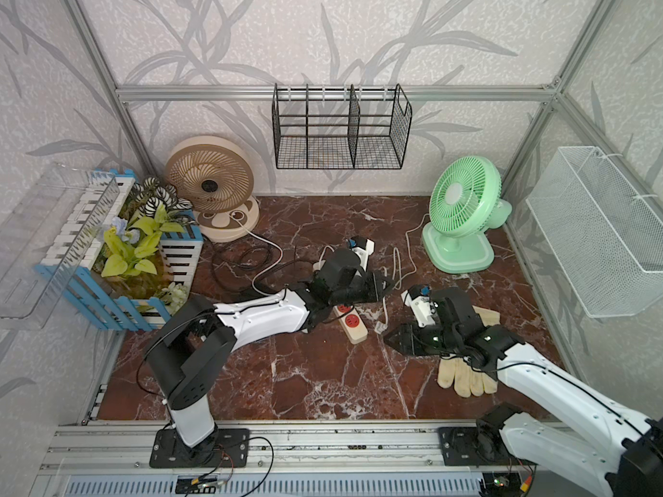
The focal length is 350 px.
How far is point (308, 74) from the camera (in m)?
0.943
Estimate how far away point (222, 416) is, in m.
0.792
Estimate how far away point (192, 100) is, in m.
1.001
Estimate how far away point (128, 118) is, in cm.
100.5
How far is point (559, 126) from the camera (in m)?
0.985
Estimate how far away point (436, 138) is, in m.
1.109
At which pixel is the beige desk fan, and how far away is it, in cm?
(213, 176), 93.8 cm
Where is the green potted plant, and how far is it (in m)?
(138, 266), 0.751 m
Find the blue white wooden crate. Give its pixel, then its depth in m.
(120, 258), 0.756 m
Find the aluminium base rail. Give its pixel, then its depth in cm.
(316, 465), 73.7 cm
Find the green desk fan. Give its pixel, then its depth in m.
(468, 201), 0.857 m
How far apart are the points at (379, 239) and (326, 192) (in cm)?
27.8
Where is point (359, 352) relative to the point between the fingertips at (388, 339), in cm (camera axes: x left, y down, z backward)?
5.8, 5.5, -6.9
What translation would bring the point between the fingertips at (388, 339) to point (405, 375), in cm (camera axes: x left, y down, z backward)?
-4.9, 9.8, -3.5
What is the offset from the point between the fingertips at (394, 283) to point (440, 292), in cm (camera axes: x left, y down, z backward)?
-6.2, -0.4, 12.7
